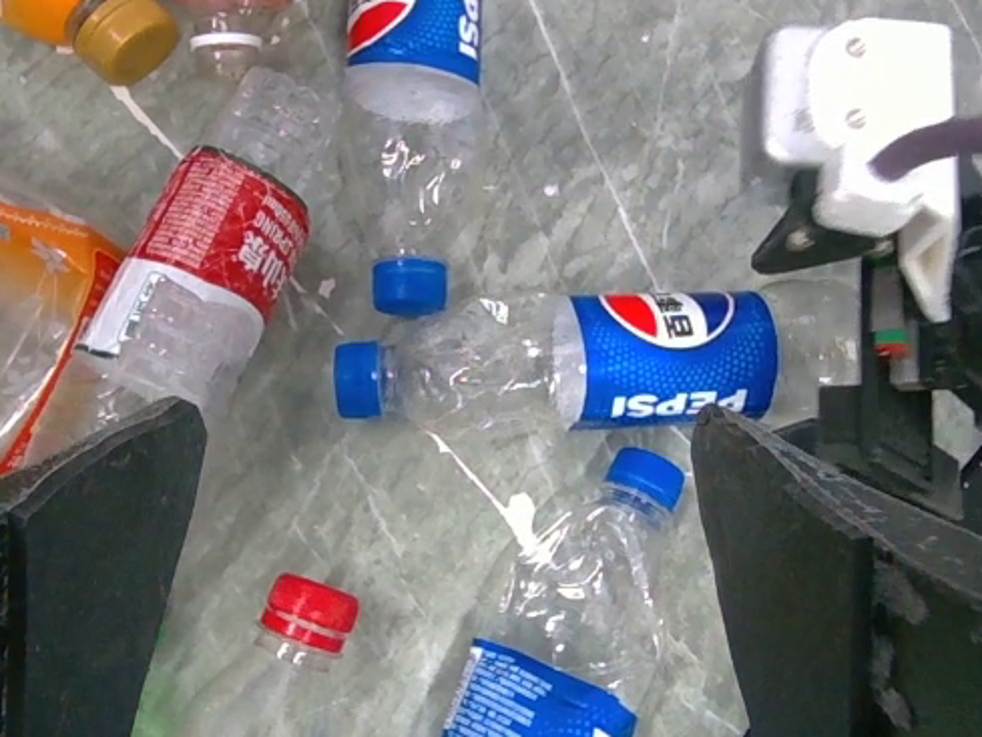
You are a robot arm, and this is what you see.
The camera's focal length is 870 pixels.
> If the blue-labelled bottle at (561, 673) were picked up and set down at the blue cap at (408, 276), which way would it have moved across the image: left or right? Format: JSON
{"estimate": "left"}
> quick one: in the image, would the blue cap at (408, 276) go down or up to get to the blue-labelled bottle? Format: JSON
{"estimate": "down"}
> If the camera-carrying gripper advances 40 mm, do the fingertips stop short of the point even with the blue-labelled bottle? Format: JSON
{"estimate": false}
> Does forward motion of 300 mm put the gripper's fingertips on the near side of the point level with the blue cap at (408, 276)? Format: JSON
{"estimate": false}
